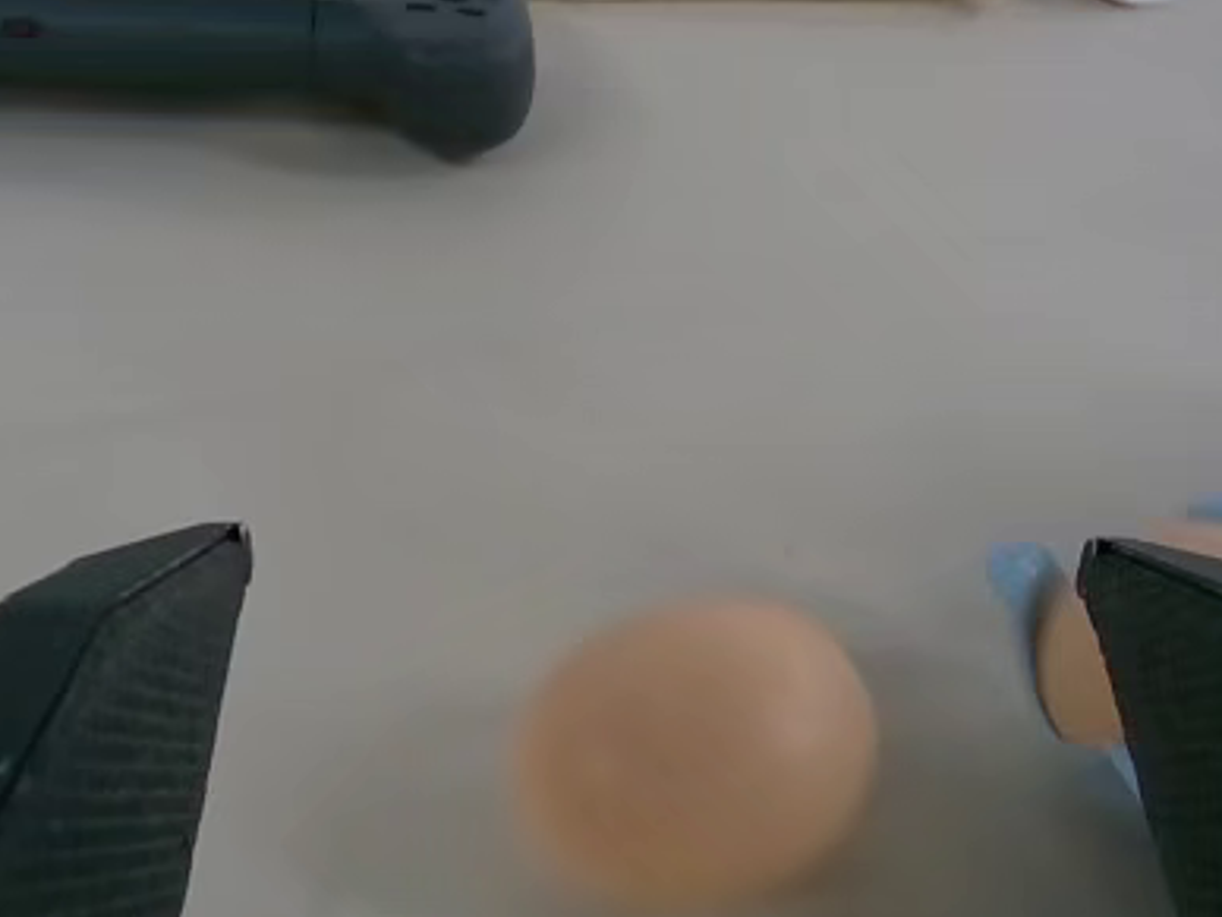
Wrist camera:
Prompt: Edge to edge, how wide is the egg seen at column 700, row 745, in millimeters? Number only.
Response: 49

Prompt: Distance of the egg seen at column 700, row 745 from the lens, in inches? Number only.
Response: 6.2

